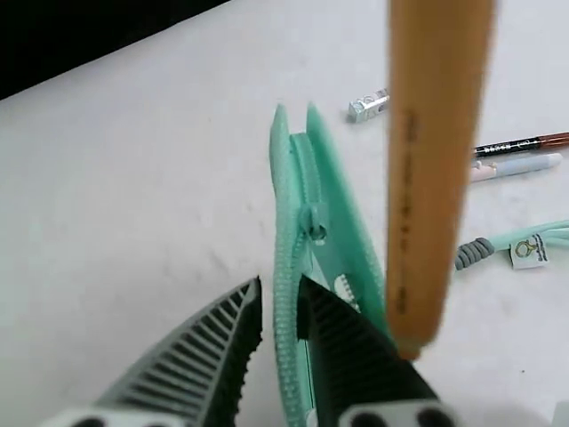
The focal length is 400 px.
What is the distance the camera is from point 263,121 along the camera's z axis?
400 mm

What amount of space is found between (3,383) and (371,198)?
12.87 inches

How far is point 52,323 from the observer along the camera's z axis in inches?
12.69

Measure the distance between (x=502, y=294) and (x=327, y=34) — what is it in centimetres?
32.1

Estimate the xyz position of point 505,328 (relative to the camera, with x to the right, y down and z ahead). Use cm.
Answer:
(16.1, 8.3, 29.4)

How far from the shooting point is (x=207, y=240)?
34.4 centimetres

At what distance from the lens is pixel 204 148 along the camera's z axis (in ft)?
1.278

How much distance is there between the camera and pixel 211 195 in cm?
36.5

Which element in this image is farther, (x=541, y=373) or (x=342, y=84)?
(x=342, y=84)

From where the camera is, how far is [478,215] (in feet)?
1.103

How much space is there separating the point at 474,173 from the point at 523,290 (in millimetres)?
103

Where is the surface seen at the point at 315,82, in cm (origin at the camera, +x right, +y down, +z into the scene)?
(3.1, -13.8, 41.8)

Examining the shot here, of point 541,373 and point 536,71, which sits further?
point 536,71

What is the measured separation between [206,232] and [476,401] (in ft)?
0.786

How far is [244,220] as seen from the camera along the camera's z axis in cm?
35.1

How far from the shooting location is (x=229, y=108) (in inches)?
16.12

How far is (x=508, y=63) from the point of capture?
408 mm

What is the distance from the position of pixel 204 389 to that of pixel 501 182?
33.9 cm

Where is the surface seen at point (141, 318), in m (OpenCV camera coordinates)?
(-0.113, 0.081, 0.318)

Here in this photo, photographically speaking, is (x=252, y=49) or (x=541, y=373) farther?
(x=252, y=49)

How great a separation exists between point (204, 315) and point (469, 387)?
0.799 feet
